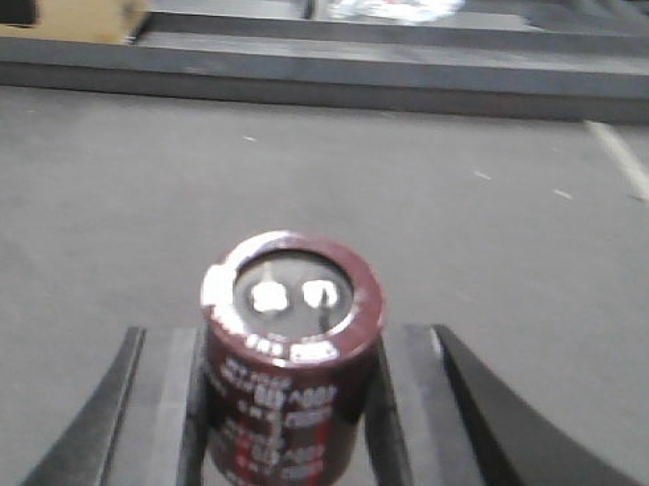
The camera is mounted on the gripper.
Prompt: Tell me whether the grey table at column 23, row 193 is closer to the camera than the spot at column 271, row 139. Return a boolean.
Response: True

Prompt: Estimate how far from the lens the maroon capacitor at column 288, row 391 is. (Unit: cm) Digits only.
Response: 10.9

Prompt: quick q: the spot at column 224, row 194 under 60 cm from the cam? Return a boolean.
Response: False

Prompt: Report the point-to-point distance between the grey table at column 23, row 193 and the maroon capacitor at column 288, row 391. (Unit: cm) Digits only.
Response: 71.2

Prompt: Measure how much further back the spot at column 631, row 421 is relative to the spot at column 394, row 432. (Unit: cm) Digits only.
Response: 43.9

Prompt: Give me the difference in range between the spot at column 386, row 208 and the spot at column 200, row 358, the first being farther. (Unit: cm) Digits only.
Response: 65.0

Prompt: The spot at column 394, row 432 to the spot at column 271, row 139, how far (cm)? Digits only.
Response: 79.8

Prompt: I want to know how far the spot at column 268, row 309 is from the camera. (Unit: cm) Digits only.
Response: 11.3

